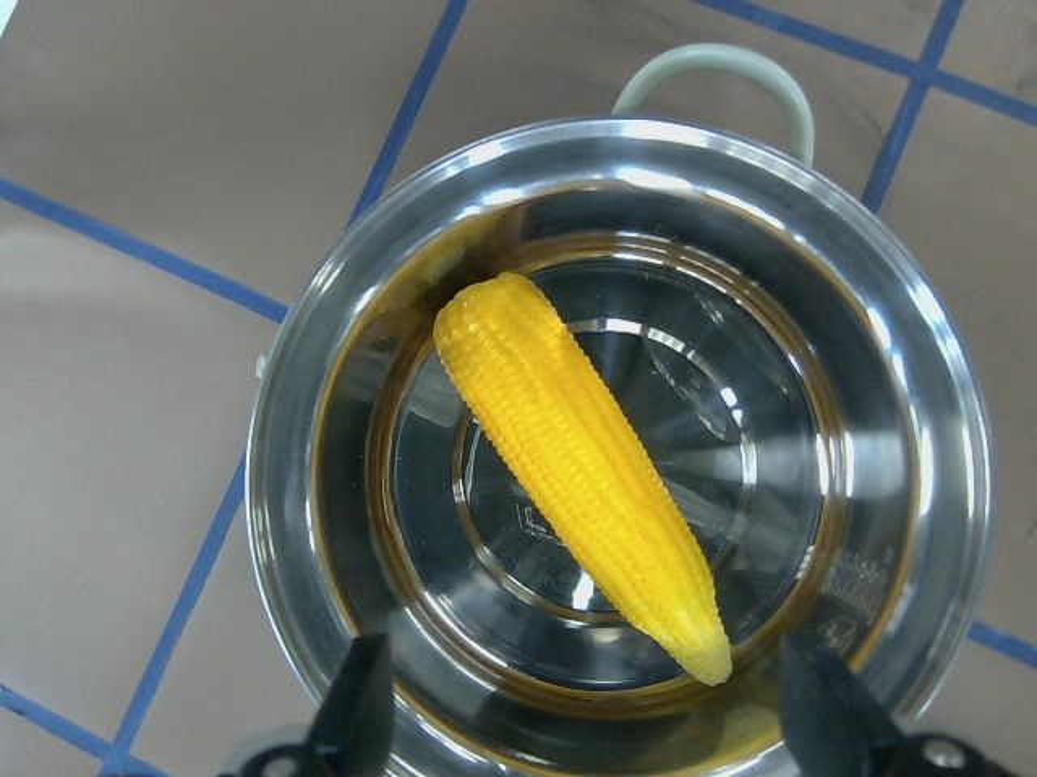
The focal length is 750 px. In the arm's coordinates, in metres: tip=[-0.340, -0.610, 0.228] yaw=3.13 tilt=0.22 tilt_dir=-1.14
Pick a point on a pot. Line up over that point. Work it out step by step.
Pot: pixel (775, 348)
Where the gripper would land: (588, 572)
Offset right in the image ≈ 0.077 m
Offset up in the image ≈ 0.087 m
Image right, in the arm's axes = (cos(yaw), sin(yaw)) = (cos(3.13), sin(3.13)) = (-1.000, 0.012)
Image up, in the arm's axes = (-sin(yaw), cos(yaw)) = (-0.012, -1.000)
Move = offset right × image right + offset up × image up = 0.077 × (-1.000, 0.012) + 0.087 × (-0.012, -1.000) = (-0.078, -0.086) m
Goal = tip + move = (-0.340, -0.610) + (-0.078, -0.086) = (-0.418, -0.696) m
Distance to move = √((-0.078)² + (-0.086)²) = 0.116 m
Lined up before moving (within 0.02 m)? 0.116 ≥ 0.02, so no
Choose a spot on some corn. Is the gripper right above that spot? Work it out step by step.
Corn: pixel (548, 413)
Where the gripper would land: (588, 572)
Offset right in the image ≈ -0.014 m
Offset up in the image ≈ 0.060 m
Image right, in the arm's axes = (cos(yaw), sin(yaw)) = (cos(3.13), sin(3.13)) = (-1.000, 0.012)
Image up, in the arm's axes = (-sin(yaw), cos(yaw)) = (-0.012, -1.000)
Move = offset right × image right + offset up × image up = -0.014 × (-1.000, 0.012) + 0.060 × (-0.012, -1.000) = (0.013, -0.060) m
Goal = tip + move = (-0.340, -0.610) + (0.013, -0.060) = (-0.327, -0.670) m
Distance to move = √(0.013² + (-0.060)²) = 0.061 m
Lined up (within 0.02 m)? 0.061 ≥ 0.02, so no
